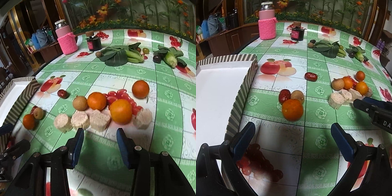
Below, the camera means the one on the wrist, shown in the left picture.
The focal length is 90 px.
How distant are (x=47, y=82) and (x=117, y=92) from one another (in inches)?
8.61

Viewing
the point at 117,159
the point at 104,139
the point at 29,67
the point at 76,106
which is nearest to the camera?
the point at 117,159

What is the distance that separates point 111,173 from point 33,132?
6.60 inches

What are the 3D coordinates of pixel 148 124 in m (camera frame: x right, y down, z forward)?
(0.067, 0.034, 0.107)

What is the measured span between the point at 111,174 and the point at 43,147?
12.0 cm

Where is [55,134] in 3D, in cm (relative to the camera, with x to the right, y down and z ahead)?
(-7.5, 6.2, 14.0)

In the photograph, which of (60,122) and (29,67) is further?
(29,67)

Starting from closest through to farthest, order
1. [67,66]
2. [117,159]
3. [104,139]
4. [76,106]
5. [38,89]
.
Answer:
[117,159], [104,139], [76,106], [38,89], [67,66]

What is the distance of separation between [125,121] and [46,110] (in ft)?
0.548

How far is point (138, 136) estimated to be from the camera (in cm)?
11.4

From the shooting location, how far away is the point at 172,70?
0.201 metres

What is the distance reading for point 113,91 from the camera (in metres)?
0.179

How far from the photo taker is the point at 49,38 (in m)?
1.155

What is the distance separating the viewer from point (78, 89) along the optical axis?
0.675ft

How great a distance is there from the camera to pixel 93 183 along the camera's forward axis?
0.262 ft

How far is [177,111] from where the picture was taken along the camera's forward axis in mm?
121

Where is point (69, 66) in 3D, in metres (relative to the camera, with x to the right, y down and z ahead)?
(-0.099, -0.110, 0.300)

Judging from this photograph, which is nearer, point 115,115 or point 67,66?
point 115,115

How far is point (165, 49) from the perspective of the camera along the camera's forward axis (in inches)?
8.67

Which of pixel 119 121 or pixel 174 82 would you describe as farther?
pixel 174 82

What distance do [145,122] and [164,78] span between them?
5.82 inches

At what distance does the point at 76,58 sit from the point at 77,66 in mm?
91

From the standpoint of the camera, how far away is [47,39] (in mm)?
1147
